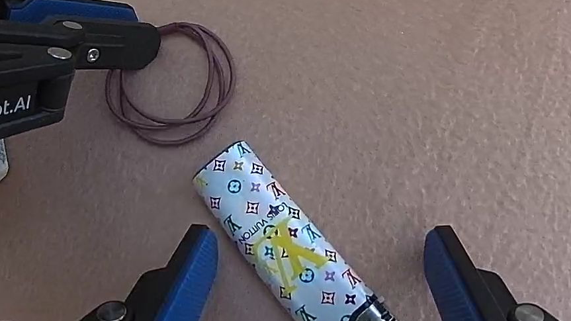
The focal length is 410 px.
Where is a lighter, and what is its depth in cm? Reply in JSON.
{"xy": [329, 302], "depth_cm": 11.0}
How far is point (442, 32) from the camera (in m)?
0.15
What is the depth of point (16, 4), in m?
0.11
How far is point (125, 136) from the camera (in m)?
0.14
